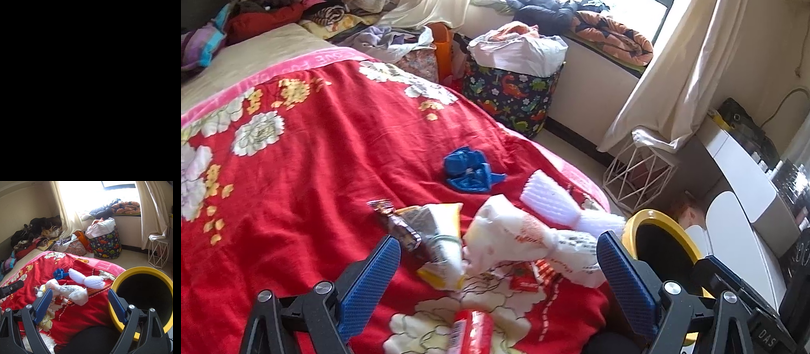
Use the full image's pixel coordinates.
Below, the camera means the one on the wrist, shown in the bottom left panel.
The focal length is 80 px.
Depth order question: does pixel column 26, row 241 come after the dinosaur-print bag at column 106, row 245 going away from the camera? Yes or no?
yes
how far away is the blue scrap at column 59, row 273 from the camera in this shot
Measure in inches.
15.0in
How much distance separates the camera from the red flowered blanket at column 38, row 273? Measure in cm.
46.1cm
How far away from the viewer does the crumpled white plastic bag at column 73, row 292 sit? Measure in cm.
21.1cm
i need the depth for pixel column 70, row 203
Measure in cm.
135.7cm
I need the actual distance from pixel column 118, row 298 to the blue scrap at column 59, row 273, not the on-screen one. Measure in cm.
33.7cm
